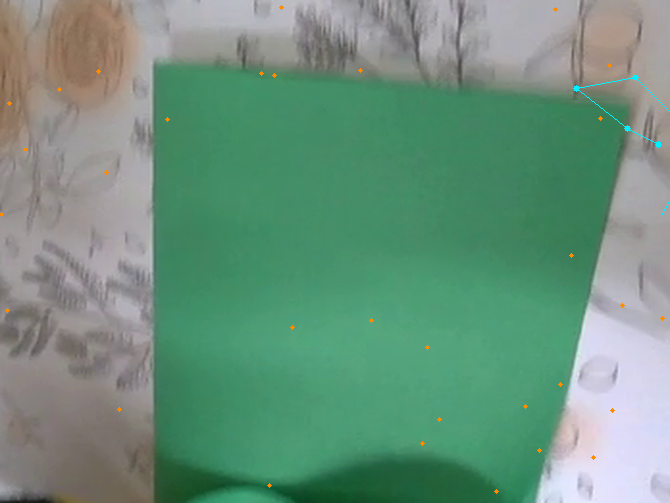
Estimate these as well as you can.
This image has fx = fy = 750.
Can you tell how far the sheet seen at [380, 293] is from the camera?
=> 16 centimeters or so.
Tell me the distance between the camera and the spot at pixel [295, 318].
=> Close to 17 centimeters.
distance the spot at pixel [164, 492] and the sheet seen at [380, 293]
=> Around 8 centimeters.
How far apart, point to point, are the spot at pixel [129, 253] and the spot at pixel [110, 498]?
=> About 7 centimeters, straight-line.
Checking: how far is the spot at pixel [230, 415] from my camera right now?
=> It's 18 centimeters away.
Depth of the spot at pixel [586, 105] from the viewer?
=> About 13 centimeters.
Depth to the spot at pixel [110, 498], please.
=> I'd estimate 20 centimeters.
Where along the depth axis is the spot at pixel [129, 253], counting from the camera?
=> Around 19 centimeters.
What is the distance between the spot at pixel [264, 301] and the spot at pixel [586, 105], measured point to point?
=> It's about 8 centimeters.
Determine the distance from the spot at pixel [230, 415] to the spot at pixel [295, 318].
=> Estimated: 3 centimeters.
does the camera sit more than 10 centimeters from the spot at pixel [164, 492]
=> Yes.
